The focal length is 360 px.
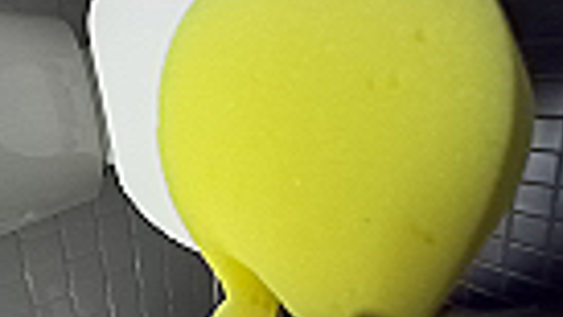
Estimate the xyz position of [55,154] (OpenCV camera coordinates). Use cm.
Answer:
(-38.0, -0.7, 57.4)

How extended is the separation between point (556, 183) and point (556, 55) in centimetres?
18.2

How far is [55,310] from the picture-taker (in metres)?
0.80

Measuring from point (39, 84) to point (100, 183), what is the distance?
208mm

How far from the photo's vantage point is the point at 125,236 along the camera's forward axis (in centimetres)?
90.6

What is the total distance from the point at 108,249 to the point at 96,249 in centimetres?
3.2

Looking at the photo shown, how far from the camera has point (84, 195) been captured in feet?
2.13

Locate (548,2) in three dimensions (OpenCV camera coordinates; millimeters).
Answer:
(369, -217, 518)

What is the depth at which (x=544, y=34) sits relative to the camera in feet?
1.73

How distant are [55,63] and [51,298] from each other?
0.55 m

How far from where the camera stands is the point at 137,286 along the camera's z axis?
37.52 inches

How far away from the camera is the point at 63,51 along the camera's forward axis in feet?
1.89

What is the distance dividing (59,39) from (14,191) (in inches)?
10.41

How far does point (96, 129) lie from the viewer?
0.62 meters

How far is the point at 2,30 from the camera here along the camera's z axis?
52.4cm

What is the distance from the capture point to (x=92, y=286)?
0.86m

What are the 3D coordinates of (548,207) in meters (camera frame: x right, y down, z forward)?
(0.395, 0.073, 0.565)

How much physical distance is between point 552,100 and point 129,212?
884 mm
